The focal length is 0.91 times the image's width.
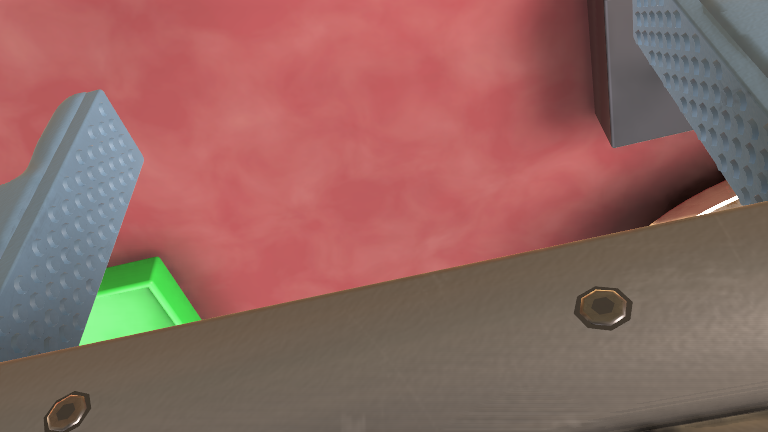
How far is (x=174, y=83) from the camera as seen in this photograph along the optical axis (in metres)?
0.428

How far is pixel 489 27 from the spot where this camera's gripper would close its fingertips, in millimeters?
283

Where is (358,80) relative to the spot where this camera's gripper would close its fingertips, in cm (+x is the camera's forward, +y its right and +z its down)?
(28.3, -1.2, -5.1)

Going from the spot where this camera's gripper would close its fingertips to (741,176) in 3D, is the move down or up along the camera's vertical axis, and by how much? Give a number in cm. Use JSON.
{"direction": "down", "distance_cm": 2.7}

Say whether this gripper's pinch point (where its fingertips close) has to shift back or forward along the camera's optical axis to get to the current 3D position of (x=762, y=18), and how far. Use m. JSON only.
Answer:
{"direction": "back", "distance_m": 0.043}

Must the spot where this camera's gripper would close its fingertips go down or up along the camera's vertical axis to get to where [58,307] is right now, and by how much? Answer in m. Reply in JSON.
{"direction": "down", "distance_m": 0.048}

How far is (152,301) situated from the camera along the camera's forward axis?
53.4cm

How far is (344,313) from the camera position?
6.7 centimetres

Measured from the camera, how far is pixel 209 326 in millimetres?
70

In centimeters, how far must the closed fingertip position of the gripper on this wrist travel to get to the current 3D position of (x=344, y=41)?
27.5

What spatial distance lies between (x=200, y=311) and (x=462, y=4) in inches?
12.61

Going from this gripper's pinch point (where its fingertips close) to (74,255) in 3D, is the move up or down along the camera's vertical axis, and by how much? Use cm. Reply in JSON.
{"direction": "down", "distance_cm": 4.0}

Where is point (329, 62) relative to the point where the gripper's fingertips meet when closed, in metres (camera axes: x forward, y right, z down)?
(0.274, -0.029, -0.060)

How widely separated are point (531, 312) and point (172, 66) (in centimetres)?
39.7

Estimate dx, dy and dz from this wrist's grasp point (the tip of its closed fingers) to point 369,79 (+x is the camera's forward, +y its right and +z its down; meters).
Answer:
(0.283, -0.005, -0.051)

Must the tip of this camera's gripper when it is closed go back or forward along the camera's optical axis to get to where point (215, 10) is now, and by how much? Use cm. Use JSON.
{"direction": "forward", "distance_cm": 24.9}

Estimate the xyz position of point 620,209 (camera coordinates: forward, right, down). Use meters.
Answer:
(0.513, 0.173, -0.005)

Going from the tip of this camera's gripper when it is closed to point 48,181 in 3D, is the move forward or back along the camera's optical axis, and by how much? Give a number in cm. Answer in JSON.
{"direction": "back", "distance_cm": 2.3}

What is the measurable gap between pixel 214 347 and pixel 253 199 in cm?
43.0

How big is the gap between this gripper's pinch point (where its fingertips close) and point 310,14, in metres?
0.269
